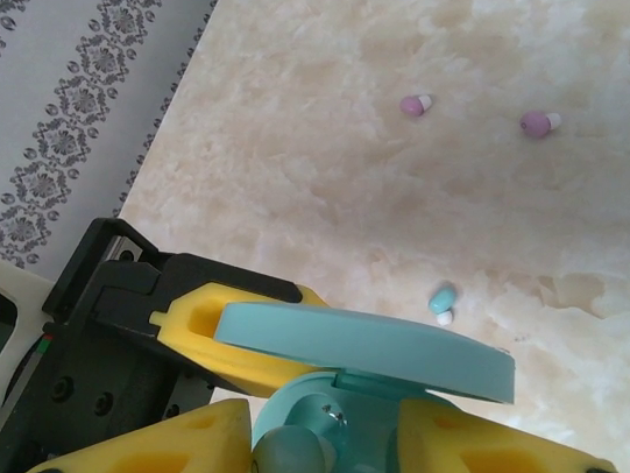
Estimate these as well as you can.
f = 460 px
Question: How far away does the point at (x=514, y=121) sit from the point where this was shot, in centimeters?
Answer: Roughly 36.0 cm from the viewpoint.

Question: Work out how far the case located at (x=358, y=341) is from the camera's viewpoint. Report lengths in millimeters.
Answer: 74 mm from the camera.

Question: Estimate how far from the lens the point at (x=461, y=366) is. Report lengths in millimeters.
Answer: 72 mm from the camera.

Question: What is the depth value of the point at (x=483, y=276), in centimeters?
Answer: It's roughly 33.3 cm from the lens.

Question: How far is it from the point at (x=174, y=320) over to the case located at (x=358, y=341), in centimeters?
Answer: Looks like 6.9 cm.

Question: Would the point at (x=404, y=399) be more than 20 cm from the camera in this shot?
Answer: no

